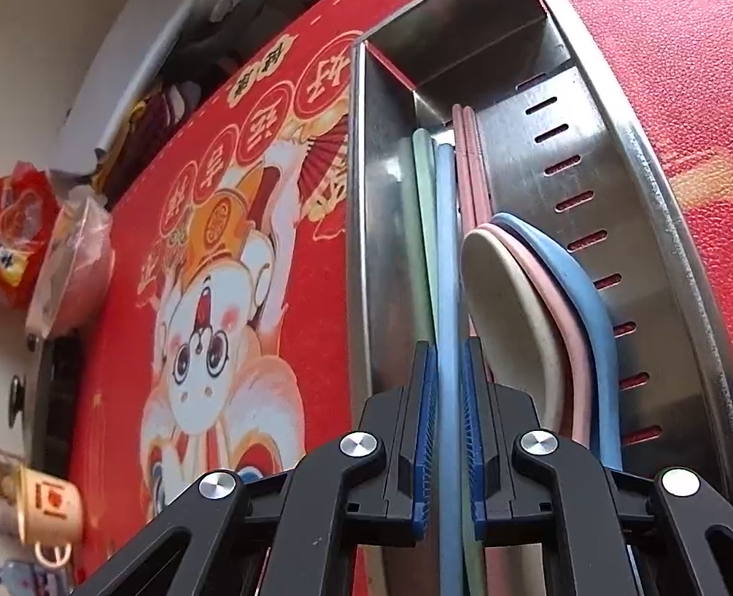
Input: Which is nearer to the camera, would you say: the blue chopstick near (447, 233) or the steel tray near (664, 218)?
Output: steel tray
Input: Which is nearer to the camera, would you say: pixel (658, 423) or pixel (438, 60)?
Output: pixel (658, 423)
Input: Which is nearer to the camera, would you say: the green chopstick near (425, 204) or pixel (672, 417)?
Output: pixel (672, 417)
